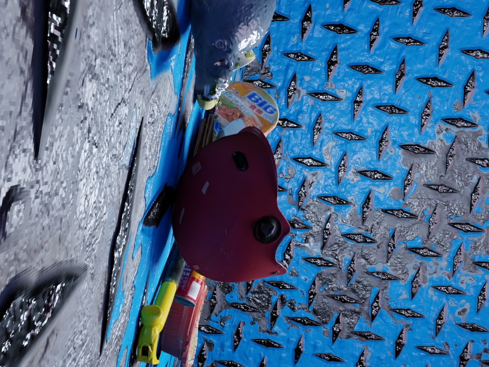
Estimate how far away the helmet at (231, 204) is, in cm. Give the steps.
Edges: (248, 126), (248, 281)
Real span ~ 23.1 cm
Span in pixels = 281 - 126 = 155 px
Focal length ~ 470 px
Distance = focal length * real span / span in pixels = 470 * 23.1 / 155 = 70.0 cm
